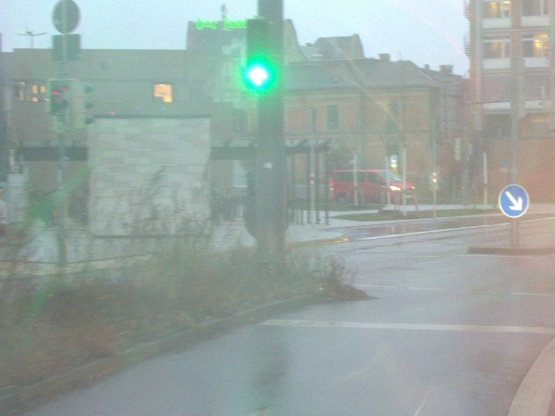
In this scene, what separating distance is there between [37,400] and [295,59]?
918 centimetres

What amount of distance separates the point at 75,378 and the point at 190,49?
212 feet

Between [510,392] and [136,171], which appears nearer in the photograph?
[510,392]

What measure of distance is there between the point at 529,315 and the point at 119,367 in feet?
57.6

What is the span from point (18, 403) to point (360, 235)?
1899 cm

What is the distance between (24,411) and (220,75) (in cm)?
6569

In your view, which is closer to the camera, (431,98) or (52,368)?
(52,368)

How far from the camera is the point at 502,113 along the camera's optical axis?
28148 mm

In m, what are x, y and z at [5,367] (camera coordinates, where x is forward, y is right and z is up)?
(9.89, -1.71, -1.00)

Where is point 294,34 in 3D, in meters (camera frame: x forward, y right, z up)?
(18.48, 0.20, 2.05)

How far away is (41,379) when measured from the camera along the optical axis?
1018cm

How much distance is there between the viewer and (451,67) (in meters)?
28.2

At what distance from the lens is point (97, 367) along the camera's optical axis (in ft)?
36.7

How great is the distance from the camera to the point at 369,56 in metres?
28.4

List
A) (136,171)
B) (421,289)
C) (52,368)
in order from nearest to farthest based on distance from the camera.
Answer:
1. (52,368)
2. (421,289)
3. (136,171)

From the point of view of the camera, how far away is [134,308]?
13.7 meters

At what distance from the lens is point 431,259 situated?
28.4 metres

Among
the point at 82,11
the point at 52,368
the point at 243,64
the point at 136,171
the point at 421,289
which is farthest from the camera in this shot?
the point at 136,171

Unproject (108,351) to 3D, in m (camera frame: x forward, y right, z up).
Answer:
(11.74, -1.26, -1.07)

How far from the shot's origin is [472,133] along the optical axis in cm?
2820

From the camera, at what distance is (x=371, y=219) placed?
93.2 feet

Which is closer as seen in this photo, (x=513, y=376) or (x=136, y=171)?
(x=513, y=376)

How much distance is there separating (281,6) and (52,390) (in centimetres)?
897
